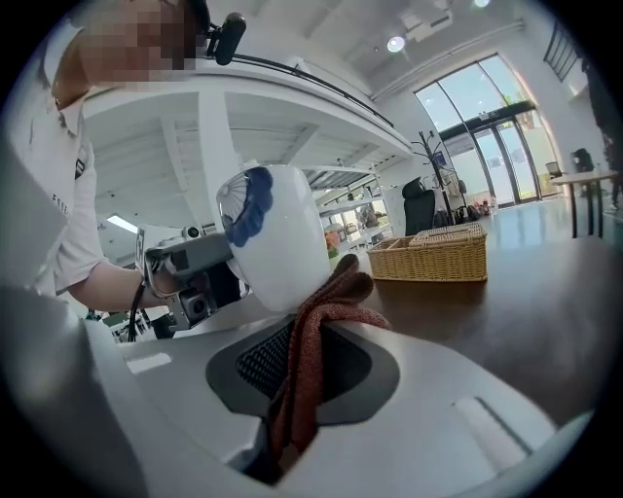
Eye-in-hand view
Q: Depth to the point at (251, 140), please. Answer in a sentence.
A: It's 1.99 metres away.
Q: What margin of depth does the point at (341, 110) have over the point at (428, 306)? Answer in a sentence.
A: Depth difference is 1.52 metres.
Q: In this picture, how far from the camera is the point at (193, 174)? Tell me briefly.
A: Roughly 2.10 metres from the viewpoint.
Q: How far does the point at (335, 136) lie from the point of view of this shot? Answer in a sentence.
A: I'd say 2.59 metres.
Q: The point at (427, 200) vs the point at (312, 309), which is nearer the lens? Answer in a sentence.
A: Pretty sure it's the point at (312, 309).
